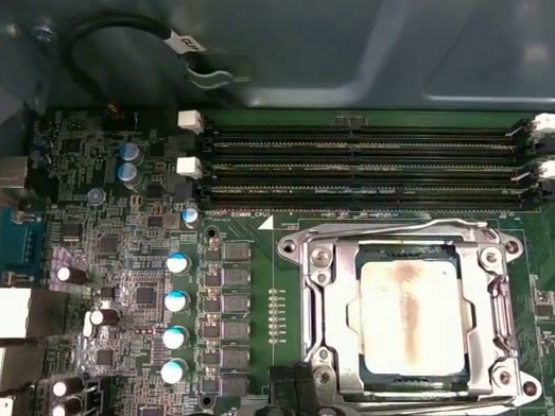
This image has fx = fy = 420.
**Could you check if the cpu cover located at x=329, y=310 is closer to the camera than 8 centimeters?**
no

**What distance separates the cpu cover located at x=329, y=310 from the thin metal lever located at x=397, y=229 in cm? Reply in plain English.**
I get 4.4 centimeters.

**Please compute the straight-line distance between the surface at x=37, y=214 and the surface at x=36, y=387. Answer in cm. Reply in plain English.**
It's about 6.9 centimeters.

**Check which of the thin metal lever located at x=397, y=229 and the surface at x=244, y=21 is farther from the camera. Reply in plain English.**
The thin metal lever located at x=397, y=229, I'd say.

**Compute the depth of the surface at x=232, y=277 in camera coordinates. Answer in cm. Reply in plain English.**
I'd say 16.5 centimeters.

